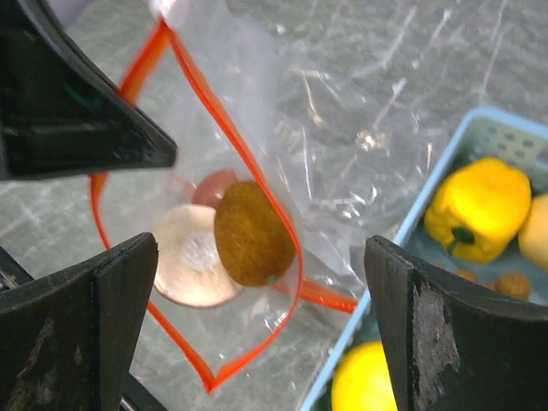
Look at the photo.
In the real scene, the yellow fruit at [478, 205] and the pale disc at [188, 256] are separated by 226 millimeters, point to point.
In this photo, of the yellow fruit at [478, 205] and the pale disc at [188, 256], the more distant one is the yellow fruit.
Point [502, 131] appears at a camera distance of 299 millimeters.
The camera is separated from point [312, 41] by 462 millimeters.
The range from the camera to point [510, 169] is 309 millimeters.
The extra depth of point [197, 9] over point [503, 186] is 229 millimeters.
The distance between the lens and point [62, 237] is 436 millimeters.
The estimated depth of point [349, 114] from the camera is 416 millimeters.
